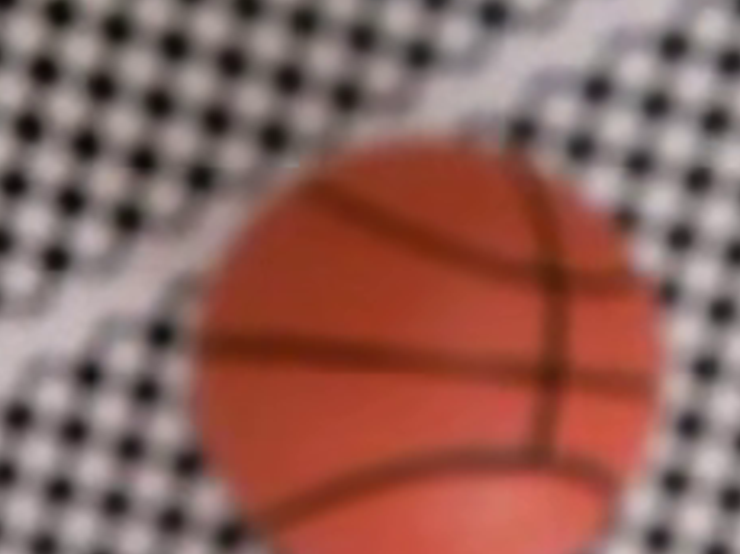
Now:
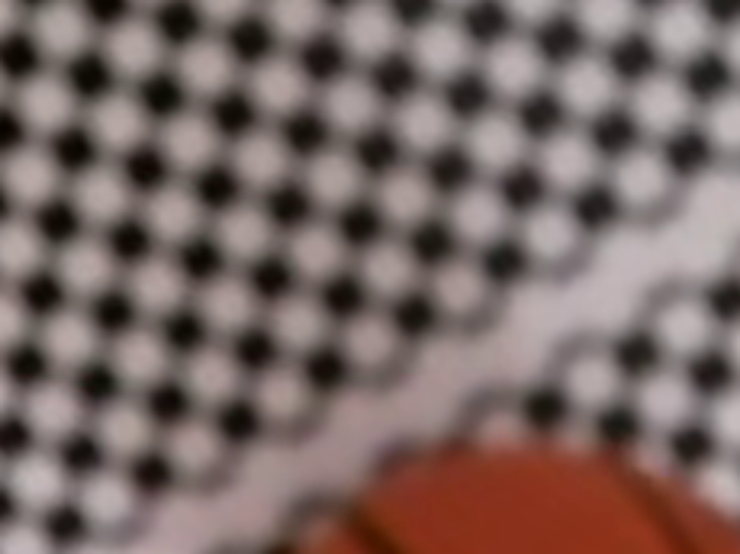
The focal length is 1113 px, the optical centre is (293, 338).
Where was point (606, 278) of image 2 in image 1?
[500, 70]
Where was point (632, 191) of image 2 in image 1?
[523, 1]
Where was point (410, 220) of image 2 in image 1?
[346, 19]
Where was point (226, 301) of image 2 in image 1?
[195, 77]
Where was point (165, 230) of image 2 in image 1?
[148, 18]
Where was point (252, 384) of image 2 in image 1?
[214, 146]
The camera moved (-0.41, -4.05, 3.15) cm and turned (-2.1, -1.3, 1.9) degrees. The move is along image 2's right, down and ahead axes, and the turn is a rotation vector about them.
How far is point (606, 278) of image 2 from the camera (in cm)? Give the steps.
In image 1: (500, 70)
Lens distortion: small
Without the rotation = (500, 70) rotated by (2.1, 1.3, -1.9) degrees = (519, 18)
Parallax in y = 18 - 278 = -260 px
Pixels from centre = 18 - 338 = -320 px
Depth = (focal length * move down - pixels from centre * move ahead) / parallax = (1113 * (-4.05) - (-320) * 3.15) / (-260) = (-4507.65 - (-1008)) / (-260) = -3499.65 / (-260) = 13.5 cm
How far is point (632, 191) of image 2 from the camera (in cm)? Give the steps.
In image 1: (523, 1)
Lens distortion: small
Without the rotation = (523, 1) rotated by (2.1, 1.3, -1.9) degrees = (540, -54)
Parallax in y = -54 - 191 = -245 px
Pixels from centre = -54 - 338 = -392 px
Depth = (focal length * move down - pixels from centre * move ahead) / parallax = (1113 * (-4.05) - (-392) * 3.15) / (-245) = (-4507.65 - (-1234.8)) / (-245) = -3272.85 / (-245) = 13.4 cm
